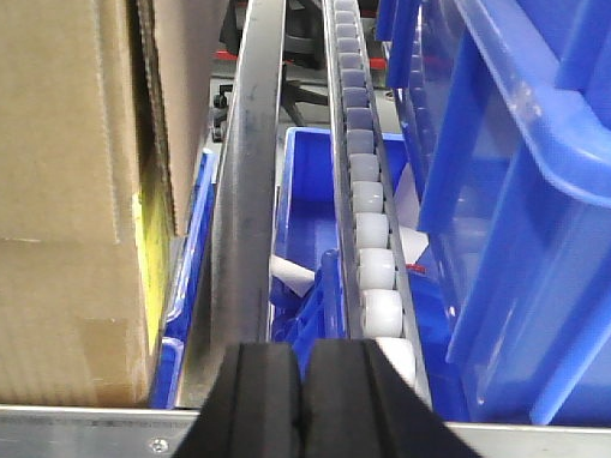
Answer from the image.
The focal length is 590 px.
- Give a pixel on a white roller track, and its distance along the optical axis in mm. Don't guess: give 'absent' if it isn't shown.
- (373, 253), 388mm
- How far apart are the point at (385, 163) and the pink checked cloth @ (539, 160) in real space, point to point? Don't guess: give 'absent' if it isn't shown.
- absent
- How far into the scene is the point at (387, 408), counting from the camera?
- About 88mm.
